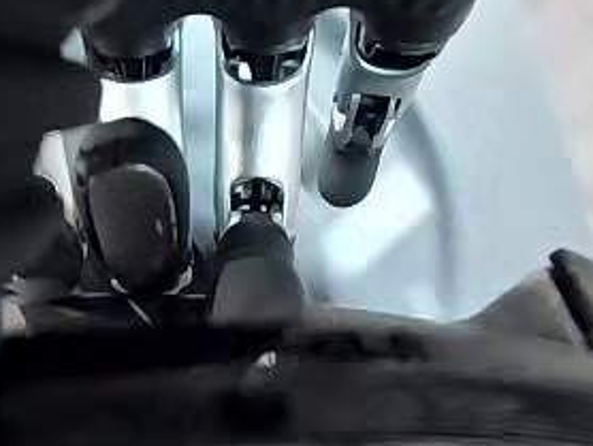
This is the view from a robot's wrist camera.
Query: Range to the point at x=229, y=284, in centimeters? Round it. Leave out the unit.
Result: 12
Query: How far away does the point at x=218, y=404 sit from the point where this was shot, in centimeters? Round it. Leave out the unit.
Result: 11
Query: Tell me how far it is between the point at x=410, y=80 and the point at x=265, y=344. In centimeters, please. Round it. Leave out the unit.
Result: 6
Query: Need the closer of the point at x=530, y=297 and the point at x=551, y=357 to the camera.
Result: point at x=551, y=357
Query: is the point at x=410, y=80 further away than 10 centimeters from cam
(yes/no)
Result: Yes
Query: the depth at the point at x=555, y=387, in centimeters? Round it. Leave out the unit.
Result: 12
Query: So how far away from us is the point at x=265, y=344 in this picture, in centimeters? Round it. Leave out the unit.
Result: 12
